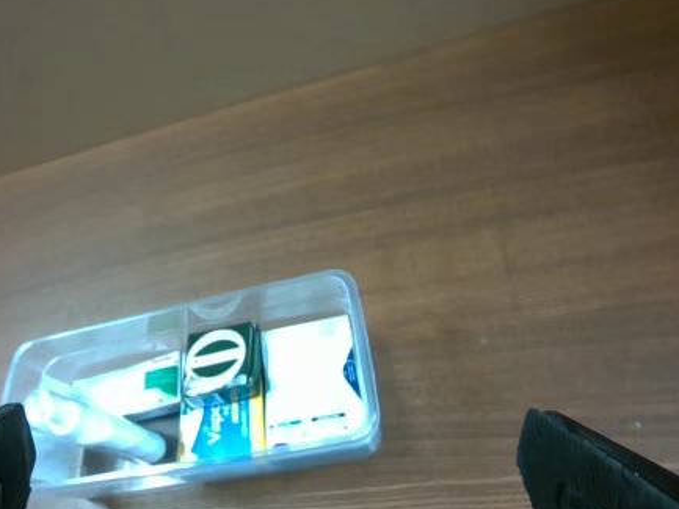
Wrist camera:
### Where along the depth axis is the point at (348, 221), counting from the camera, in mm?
549 mm.

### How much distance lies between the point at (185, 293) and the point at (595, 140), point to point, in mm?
452 mm.

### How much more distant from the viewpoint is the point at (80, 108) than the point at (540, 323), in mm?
229 mm.

